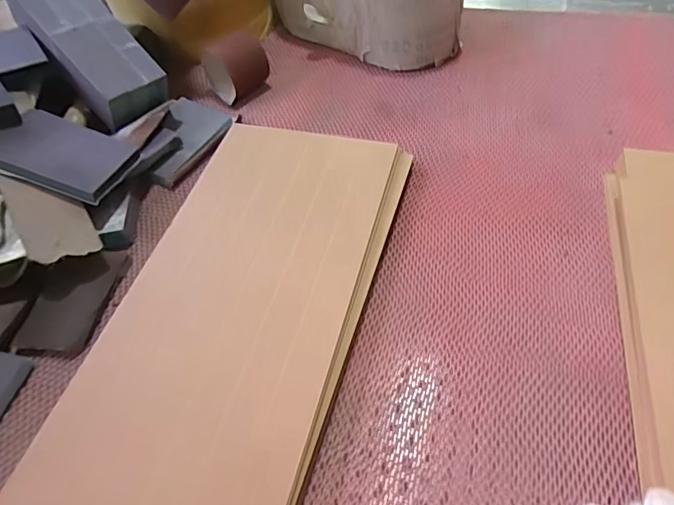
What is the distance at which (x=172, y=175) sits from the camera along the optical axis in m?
0.54

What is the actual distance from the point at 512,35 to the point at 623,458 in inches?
21.97

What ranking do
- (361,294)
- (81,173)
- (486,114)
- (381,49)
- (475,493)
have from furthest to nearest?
(381,49), (486,114), (81,173), (361,294), (475,493)

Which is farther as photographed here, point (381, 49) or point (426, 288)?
point (381, 49)

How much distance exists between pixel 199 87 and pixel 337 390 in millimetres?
468

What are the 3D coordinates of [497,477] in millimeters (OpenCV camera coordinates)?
(119, 166, 324)

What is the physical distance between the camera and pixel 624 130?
501 mm

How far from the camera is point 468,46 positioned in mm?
627

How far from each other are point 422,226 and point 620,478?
273 mm

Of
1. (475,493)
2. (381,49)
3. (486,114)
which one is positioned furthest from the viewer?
(381,49)

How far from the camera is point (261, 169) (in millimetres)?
501

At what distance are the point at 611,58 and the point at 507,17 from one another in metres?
0.17

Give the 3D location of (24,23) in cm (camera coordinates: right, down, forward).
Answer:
(-35.8, -26.4, 54.8)

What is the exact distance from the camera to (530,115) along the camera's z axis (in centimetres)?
53.4

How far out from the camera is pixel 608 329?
0.38 meters

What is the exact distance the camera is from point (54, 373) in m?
0.42

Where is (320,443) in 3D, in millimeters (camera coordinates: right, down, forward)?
(-12, 149, 354)

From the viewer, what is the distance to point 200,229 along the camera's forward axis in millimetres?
464

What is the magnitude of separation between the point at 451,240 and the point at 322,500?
264 mm

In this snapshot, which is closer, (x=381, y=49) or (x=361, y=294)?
(x=361, y=294)

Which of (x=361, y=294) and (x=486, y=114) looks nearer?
(x=361, y=294)

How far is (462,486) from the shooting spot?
12.78 inches

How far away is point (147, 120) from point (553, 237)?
1.552 feet
